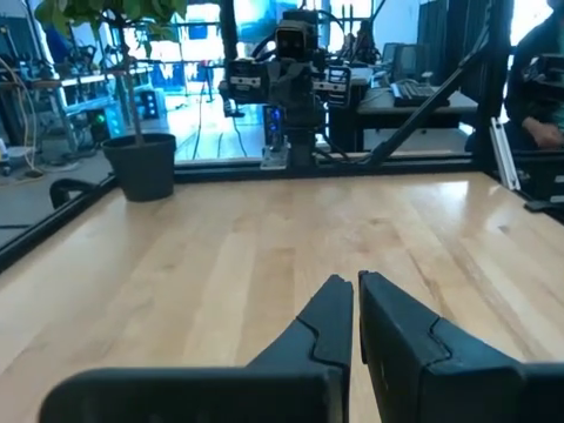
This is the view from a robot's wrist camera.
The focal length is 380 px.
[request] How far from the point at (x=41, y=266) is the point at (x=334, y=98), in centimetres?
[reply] 43.9 centimetres
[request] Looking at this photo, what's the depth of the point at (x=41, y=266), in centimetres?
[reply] 48.6 centimetres
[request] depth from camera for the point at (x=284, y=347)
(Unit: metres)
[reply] 0.064 metres
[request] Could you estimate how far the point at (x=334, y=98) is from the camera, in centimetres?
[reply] 55.0 centimetres
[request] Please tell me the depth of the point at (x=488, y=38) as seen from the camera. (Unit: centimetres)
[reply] 63.1 centimetres
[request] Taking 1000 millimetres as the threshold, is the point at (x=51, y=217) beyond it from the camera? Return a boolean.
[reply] false
